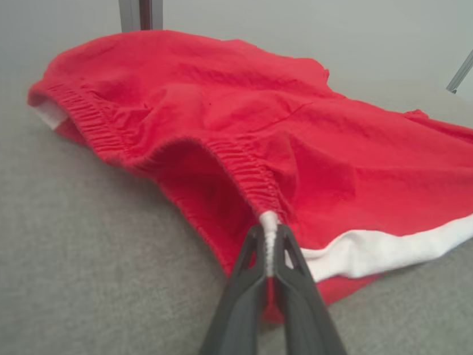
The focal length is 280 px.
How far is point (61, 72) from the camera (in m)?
0.177
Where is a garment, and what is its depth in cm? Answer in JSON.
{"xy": [213, 114], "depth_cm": 19.7}
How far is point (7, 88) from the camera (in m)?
0.213
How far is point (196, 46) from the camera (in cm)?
23.2
